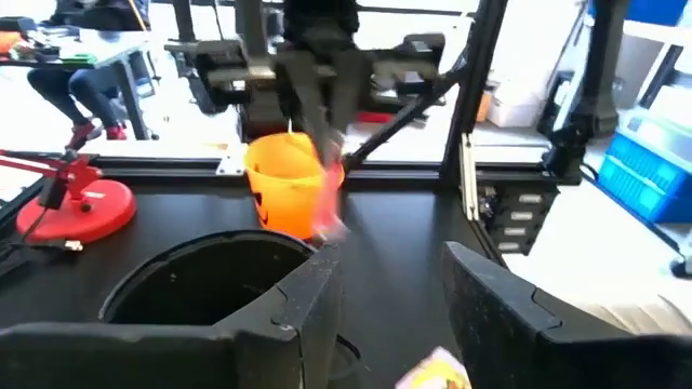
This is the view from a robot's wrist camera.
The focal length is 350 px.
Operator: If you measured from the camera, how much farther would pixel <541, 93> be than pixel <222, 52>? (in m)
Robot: 2.80
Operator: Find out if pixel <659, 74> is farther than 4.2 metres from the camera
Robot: no
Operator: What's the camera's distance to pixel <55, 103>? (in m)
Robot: 2.14
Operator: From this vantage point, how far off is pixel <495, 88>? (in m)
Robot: 3.13
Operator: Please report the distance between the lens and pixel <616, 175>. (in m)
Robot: 2.27
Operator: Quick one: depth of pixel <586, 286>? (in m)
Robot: 0.71
